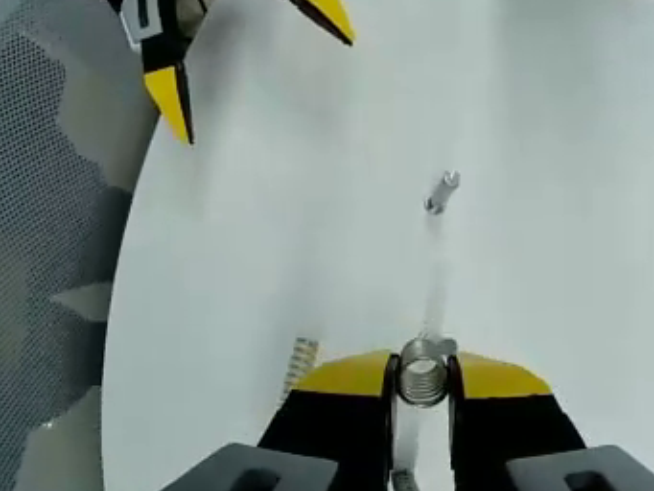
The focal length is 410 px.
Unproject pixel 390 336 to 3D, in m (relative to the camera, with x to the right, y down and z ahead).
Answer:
(0.041, 0.062, 0.270)

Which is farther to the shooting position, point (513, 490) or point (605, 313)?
point (605, 313)

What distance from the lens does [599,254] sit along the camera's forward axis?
0.27m

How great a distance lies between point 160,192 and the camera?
0.30 m

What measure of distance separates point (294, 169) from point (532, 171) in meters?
0.18

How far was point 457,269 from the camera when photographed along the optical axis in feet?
0.90

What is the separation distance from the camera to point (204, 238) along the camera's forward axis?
0.29m

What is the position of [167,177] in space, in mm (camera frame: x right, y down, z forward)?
(-128, -48, 302)

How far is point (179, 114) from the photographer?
22.0cm

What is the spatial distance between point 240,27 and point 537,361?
371mm

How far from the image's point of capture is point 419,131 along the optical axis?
29.5cm

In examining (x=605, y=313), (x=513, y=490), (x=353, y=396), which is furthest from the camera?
(x=605, y=313)

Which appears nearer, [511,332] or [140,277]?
[511,332]

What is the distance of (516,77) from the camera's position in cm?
29.8

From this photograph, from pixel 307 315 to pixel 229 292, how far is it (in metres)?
0.06

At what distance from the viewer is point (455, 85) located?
0.987 feet

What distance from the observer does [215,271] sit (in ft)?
0.94

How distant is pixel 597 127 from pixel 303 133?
253mm

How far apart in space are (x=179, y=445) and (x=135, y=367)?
65mm

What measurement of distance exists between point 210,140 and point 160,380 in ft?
0.61

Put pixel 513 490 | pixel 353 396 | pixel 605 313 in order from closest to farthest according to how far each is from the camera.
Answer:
pixel 513 490 < pixel 353 396 < pixel 605 313

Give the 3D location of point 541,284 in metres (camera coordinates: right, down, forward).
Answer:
(0.154, 0.033, 0.267)

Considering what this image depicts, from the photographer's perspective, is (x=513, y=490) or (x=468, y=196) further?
(x=468, y=196)
